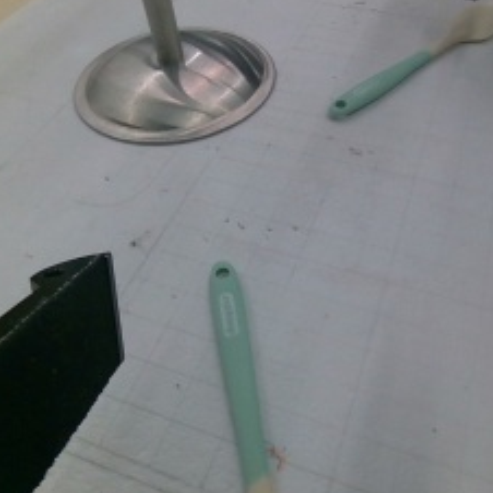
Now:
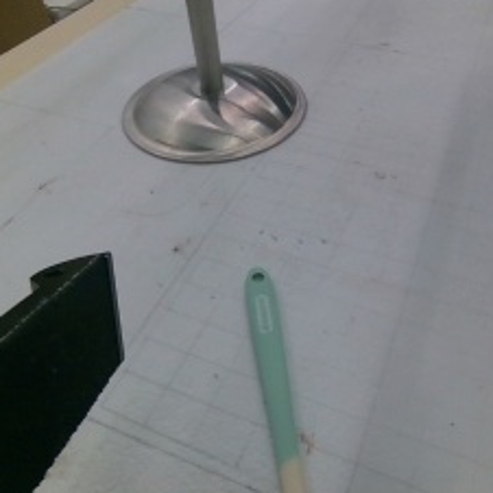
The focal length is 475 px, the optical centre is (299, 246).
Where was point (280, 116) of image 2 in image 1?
[247, 87]
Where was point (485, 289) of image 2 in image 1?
[470, 275]
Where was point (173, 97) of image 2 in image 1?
[130, 69]
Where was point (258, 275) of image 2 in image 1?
[223, 271]
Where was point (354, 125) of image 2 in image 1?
[328, 95]
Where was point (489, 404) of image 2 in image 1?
[475, 405]
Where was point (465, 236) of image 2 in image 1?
[448, 217]
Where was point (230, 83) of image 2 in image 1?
[192, 52]
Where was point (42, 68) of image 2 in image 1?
out of view
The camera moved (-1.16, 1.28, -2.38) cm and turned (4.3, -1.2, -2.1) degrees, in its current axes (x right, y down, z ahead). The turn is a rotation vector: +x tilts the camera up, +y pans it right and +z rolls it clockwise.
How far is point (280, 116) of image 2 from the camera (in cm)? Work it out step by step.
In image 1: (247, 87)
Lens distortion: small
With the camera's turn undone = (247, 87) rotated by (-4.3, 1.2, 2.1) degrees = (263, 124)
Shift in x = 263 − 280 = -17 px
Pixels from centre = 263 − 299 = -36 px
Depth = (focal length × move right − pixels from centre × move ahead) / shift = (475 × (-1.16) − (-36) × (-2.38)) / (-17) = (-551 − 85.68) / (-17) = -636.68 / (-17) = 37.5 cm
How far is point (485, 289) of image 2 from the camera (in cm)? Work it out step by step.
In image 1: (470, 275)
Lens distortion: small
With the camera's turn undone = (470, 275) rotated by (-4.3, 1.2, 2.1) degrees = (481, 318)
Shift in y = 318 − 289 = 29 px
Pixels from centre = 318 − 246 = 72 px
Depth = (focal length × move down − pixels from centre × move ahead) / shift = (475 × 1.28 − 72 × (-2.38)) / 29 = (608 − (-171.36)) / 29 = 779.36 / 29 = 26.9 cm
